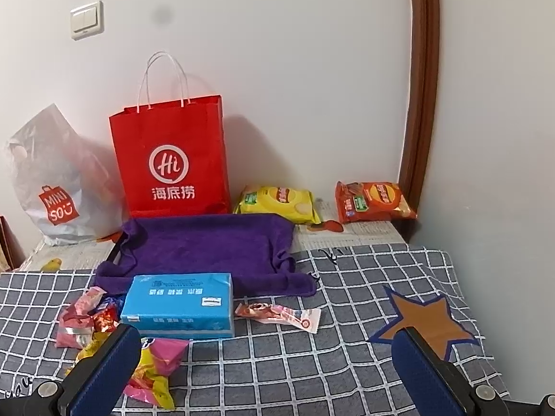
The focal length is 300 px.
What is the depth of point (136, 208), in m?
0.60
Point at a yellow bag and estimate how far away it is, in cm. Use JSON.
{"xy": [294, 205], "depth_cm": 64.3}
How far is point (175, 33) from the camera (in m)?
0.50
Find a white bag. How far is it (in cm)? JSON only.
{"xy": [70, 196], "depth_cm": 51.8}
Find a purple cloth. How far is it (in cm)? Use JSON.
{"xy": [246, 246], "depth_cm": 57.2}
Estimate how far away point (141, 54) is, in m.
0.52
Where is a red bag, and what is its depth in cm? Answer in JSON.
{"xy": [169, 146], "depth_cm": 52.9}
